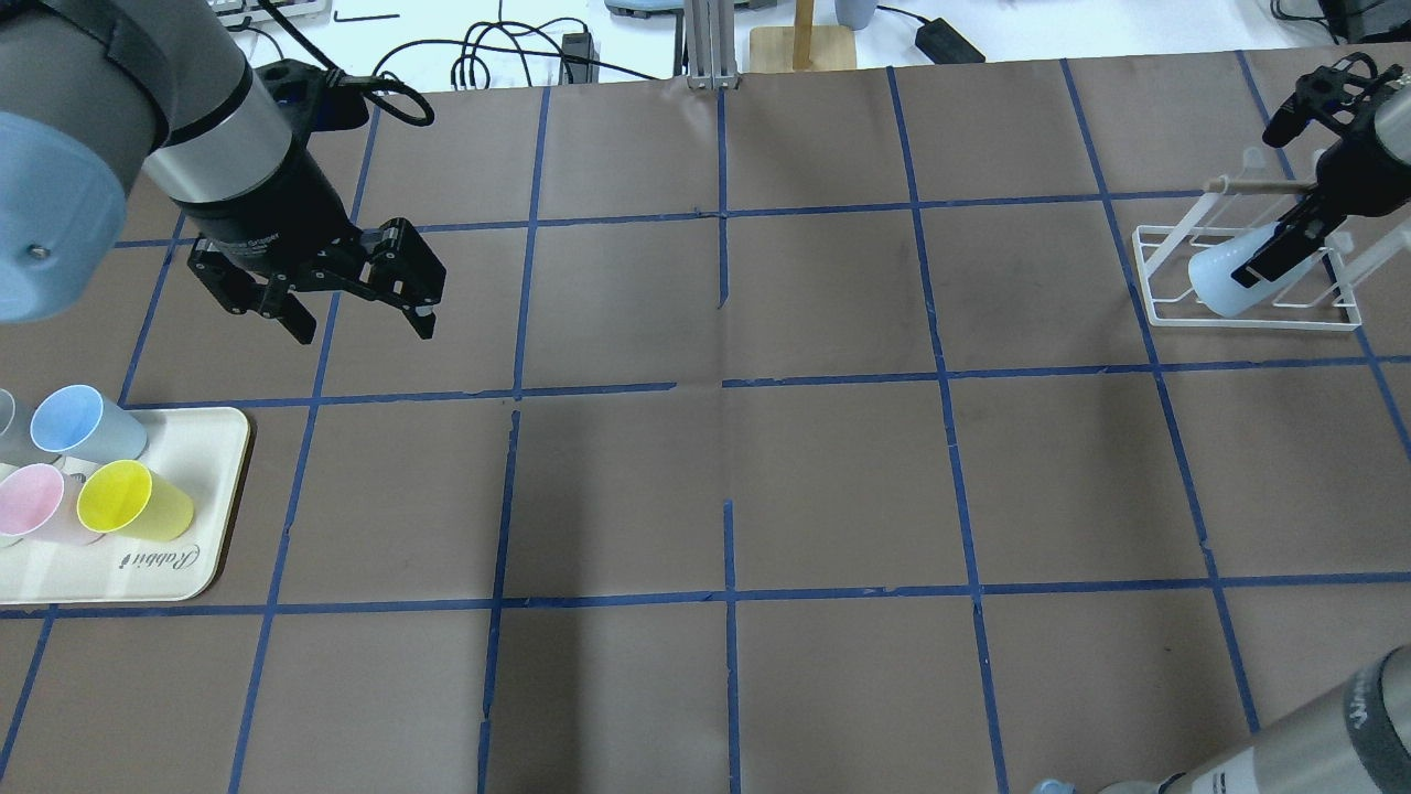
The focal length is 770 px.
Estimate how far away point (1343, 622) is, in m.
0.744
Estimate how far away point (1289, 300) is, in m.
0.880
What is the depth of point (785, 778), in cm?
71.1
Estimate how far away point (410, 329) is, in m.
0.941
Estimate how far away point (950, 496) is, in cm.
81.6
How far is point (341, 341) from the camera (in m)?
0.938
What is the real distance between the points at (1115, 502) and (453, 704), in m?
0.703
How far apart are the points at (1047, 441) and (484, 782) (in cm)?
66.7
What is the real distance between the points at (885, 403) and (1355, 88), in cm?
47.9
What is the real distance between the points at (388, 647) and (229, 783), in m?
0.184
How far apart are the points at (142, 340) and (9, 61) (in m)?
0.817
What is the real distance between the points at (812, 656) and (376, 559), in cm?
46.9
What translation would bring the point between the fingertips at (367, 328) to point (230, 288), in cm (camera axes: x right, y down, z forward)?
-6.4, -2.1, -6.2
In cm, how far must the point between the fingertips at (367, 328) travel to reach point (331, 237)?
12.2
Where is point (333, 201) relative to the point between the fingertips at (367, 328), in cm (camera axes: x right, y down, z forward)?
2.8, -6.6, -11.0
